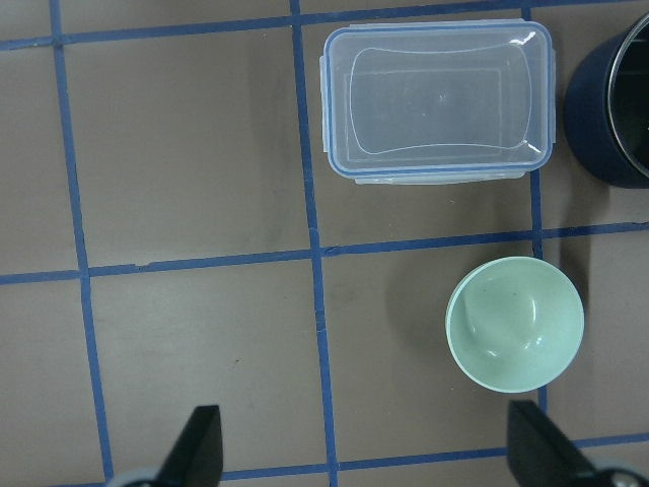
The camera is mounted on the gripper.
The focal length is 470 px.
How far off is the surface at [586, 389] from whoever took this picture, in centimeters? 51.8
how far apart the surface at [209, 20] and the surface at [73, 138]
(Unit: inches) 7.2
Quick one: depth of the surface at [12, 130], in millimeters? 480
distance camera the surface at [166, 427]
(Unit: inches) 20.1
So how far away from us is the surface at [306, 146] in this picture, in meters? 0.489
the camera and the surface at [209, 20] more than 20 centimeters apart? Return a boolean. true
